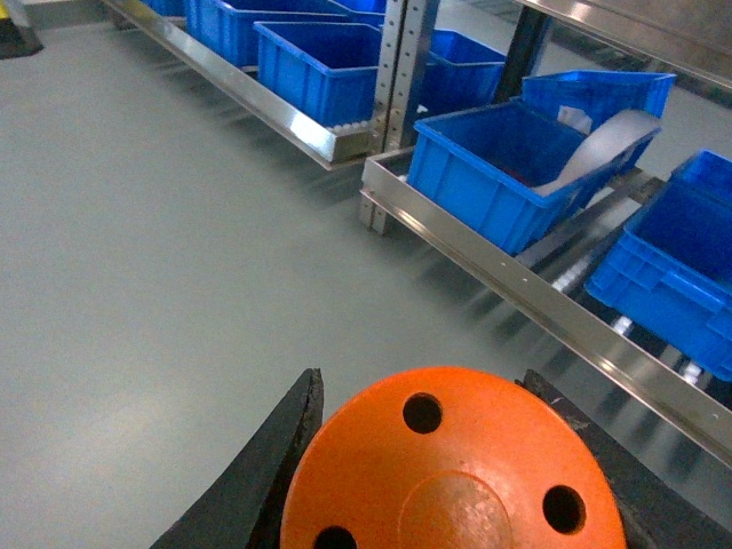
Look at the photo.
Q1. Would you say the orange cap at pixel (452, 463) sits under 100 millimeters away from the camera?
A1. Yes.

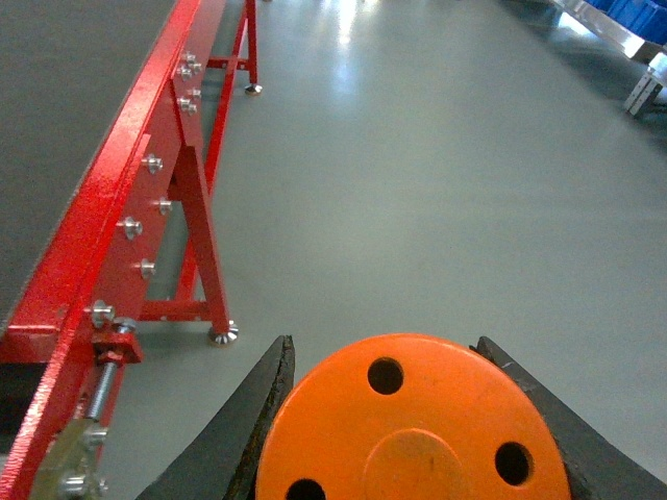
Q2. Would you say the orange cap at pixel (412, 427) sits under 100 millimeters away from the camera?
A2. Yes.

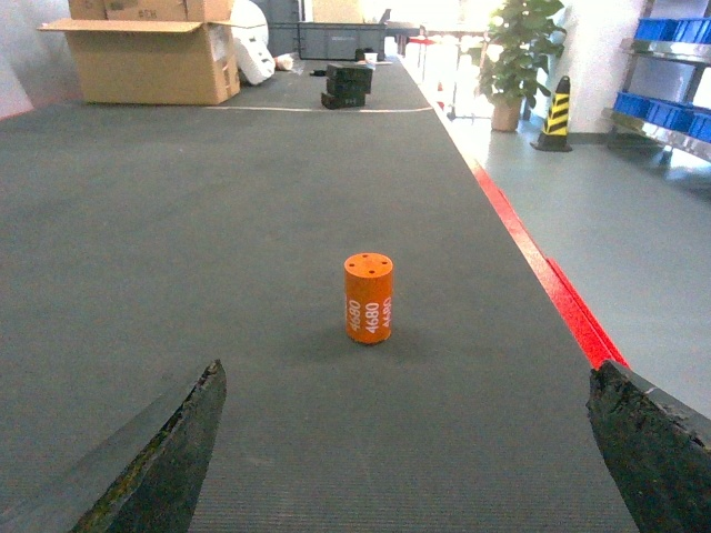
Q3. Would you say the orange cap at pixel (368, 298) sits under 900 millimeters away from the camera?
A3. Yes.

